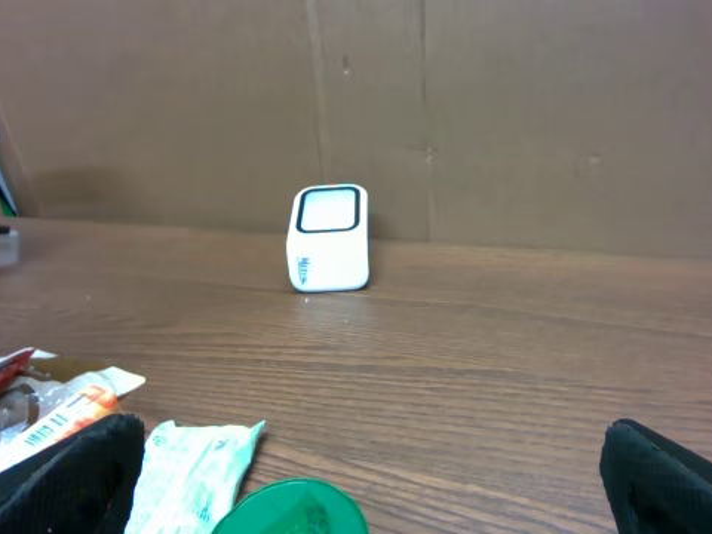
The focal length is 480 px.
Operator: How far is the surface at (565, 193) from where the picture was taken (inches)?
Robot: 22.0
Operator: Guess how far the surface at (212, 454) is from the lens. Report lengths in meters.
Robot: 0.313
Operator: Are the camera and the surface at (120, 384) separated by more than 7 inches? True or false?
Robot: true
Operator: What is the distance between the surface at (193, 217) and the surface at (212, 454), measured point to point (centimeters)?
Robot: 55.9
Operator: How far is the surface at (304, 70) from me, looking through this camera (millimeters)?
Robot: 619
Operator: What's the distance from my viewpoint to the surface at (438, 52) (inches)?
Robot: 21.5
